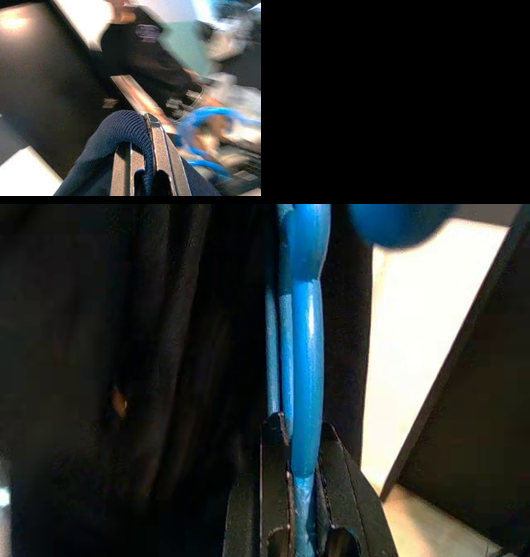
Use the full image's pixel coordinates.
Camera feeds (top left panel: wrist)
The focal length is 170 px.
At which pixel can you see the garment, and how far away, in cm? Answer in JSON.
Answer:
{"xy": [121, 130], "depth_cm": 8.1}

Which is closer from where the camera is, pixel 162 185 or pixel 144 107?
pixel 162 185

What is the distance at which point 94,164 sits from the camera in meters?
0.10

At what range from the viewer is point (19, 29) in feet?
3.45

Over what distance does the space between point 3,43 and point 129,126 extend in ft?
4.00

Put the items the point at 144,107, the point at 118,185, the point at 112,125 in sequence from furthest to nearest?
the point at 144,107, the point at 112,125, the point at 118,185

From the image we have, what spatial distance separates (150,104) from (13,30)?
0.97 metres

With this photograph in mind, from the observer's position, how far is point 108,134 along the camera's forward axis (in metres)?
0.09

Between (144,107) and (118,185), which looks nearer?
(118,185)

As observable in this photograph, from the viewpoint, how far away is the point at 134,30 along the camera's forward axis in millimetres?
1018

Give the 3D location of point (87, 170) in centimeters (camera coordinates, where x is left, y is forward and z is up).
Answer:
(2.9, 10.9, -4.9)

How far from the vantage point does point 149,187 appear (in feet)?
0.22

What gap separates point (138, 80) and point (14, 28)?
85.2 centimetres

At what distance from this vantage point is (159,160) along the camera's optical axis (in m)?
0.07

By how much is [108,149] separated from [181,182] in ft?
0.14

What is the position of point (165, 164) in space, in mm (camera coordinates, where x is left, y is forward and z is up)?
(-15, 69, -28)

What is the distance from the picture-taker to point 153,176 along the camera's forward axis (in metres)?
0.07

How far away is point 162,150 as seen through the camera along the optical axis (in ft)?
0.24
